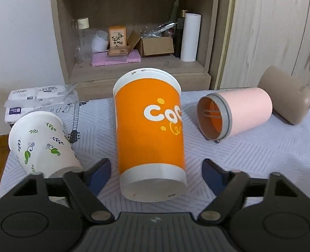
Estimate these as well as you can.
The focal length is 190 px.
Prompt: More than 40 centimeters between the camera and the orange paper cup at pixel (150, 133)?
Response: no

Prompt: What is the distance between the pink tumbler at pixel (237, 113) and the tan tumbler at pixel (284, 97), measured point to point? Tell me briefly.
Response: My estimate is 13.6 centimeters.

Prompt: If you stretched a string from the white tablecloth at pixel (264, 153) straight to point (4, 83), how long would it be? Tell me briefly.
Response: Roughly 118.1 centimeters in a straight line.

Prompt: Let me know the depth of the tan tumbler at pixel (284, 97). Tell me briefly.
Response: The depth is 26.4 centimeters.

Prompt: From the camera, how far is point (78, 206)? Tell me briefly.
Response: Around 6.7 centimeters.

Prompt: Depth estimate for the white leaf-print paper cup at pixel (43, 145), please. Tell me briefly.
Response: I'd say 15.5 centimeters.

